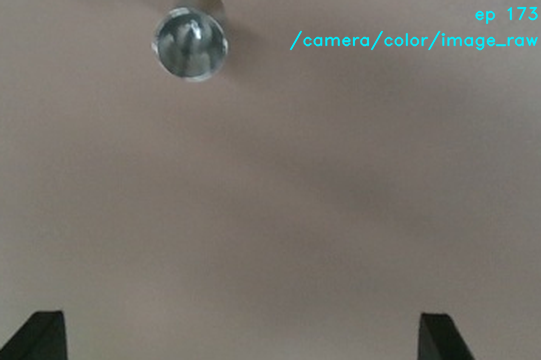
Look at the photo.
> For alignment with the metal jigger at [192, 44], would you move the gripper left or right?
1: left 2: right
1
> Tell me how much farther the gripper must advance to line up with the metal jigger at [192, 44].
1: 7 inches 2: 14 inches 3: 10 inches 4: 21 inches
3
